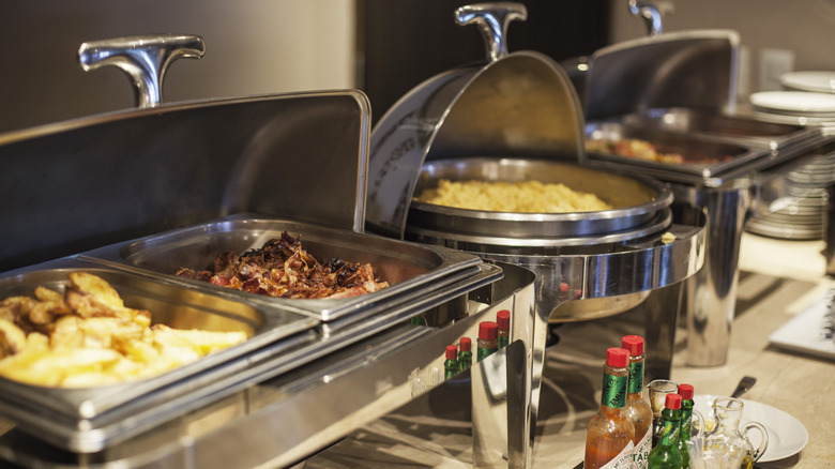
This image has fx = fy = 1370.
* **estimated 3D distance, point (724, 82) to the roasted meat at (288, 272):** 1.2 m
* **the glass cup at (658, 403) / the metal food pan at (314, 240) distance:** 0.4 m
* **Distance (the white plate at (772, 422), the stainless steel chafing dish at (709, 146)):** 0.6 m
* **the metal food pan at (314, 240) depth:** 1.4 m
